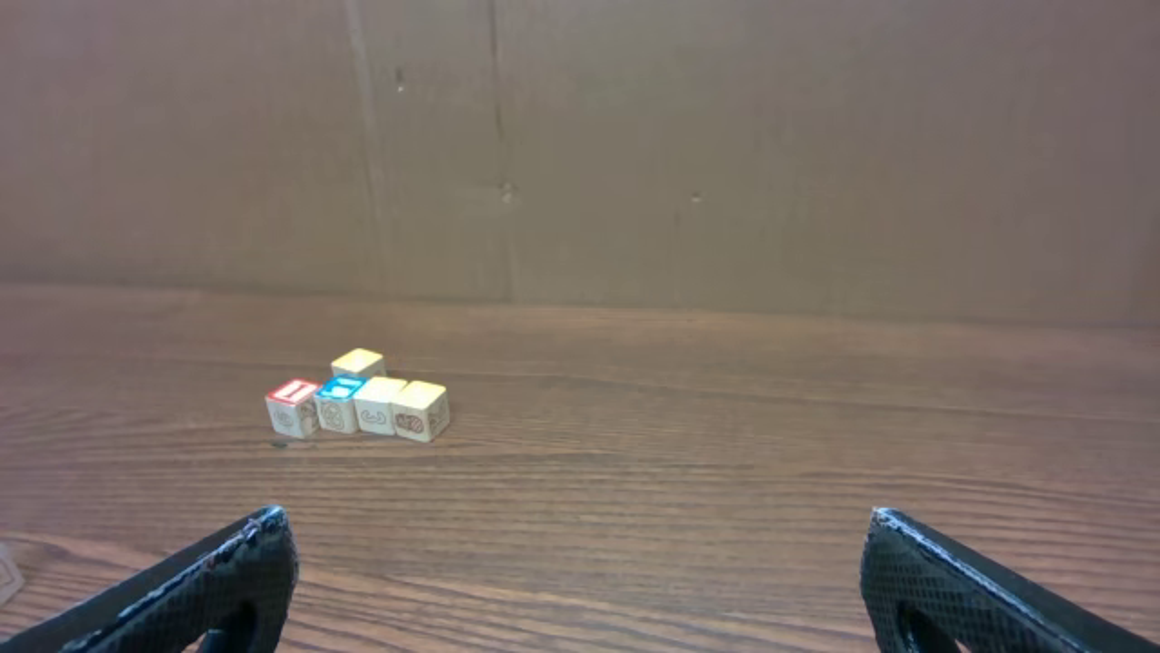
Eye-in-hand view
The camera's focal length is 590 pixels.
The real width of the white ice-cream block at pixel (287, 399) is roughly 3.5 centimetres.
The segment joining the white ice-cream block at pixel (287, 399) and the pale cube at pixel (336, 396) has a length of 3.5 centimetres.
